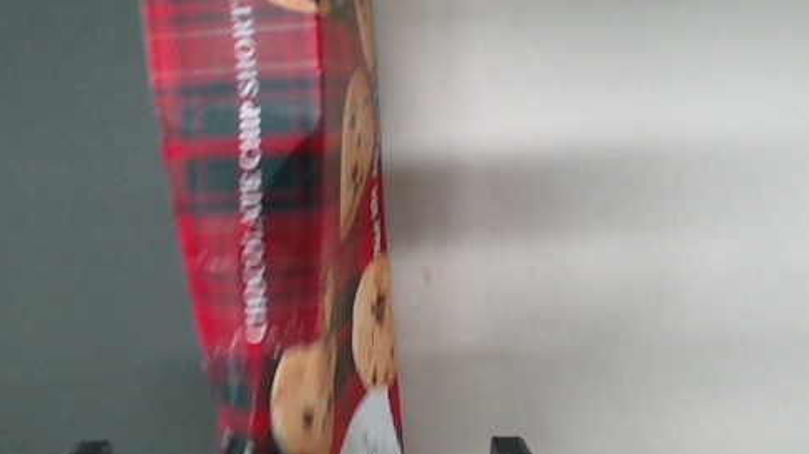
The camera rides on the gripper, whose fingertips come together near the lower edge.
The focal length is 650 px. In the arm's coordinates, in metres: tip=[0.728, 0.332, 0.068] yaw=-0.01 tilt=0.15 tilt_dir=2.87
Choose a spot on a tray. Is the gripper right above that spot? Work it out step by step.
Tray: at (623, 192)
Spot straight below the gripper: (297, 441)
Offset right in the picture ≈ 0.093 m
Offset up in the picture ≈ 0.059 m
Picture right, in the arm's axes = (cos(yaw), sin(yaw)) = (cos(-0.01), sin(-0.01)) = (1.000, -0.010)
Picture up, in the arm's axes = (-sin(yaw), cos(yaw)) = (0.010, 1.000)
Move = offset right × picture right + offset up × picture up = 0.093 × (1.000, -0.010) + 0.059 × (0.010, 1.000) = (0.094, 0.058) m
New position = tip + move = (0.728, 0.332) + (0.094, 0.058) = (0.822, 0.390) m
Distance to move = √(0.094² + 0.058²) = 0.110 m
Lined up (within 0.02 m)? 0.110 ≥ 0.02, so no
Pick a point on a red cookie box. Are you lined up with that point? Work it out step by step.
Red cookie box: at (283, 192)
Spot straight below the gripper: (297, 441)
Offset right in the picture ≈ 0.007 m (measured parallel to the ground, though from here the point appears left of the landing spot)
Offset up in the picture ≈ 0.065 m
Picture right, in the arm's axes = (cos(yaw), sin(yaw)) = (cos(-0.01), sin(-0.01)) = (1.000, -0.010)
Picture up, in the arm's axes = (-sin(yaw), cos(yaw)) = (0.010, 1.000)
Move = offset right × picture right + offset up × picture up = 0.007 × (1.000, -0.010) + 0.065 × (0.010, 1.000) = (0.008, 0.065) m
New position = tip + move = (0.728, 0.332) + (0.008, 0.065) = (0.736, 0.397) m
Distance to move = √(0.008² + 0.065²) = 0.065 m
Lined up (within 0.02 m)? 0.065 ≥ 0.02, so no
